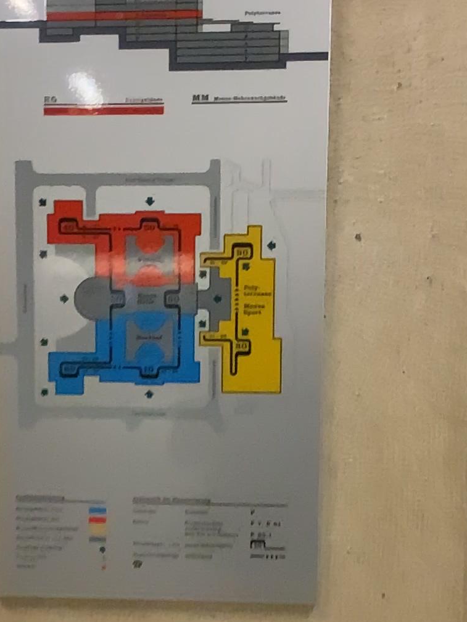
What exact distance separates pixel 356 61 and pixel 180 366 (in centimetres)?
43

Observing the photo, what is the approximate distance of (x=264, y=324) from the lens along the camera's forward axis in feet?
4.03

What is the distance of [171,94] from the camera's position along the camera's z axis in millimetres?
1230

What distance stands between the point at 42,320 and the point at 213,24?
0.42 meters

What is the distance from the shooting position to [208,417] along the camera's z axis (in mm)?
1235

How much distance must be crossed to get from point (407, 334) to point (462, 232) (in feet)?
0.46

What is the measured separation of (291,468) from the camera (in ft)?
4.04

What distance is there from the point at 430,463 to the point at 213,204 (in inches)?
16.7

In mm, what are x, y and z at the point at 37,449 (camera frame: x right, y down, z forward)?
(-251, 177, 1243)

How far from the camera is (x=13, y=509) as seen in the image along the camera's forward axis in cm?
124

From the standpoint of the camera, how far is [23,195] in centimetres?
124

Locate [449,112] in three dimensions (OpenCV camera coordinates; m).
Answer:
(0.26, -0.24, 1.23)

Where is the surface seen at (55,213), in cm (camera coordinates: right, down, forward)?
(-22, -12, 123)

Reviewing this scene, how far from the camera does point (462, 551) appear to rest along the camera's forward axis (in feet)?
4.04

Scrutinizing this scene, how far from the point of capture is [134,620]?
124 centimetres

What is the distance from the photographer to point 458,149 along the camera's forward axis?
4.05ft
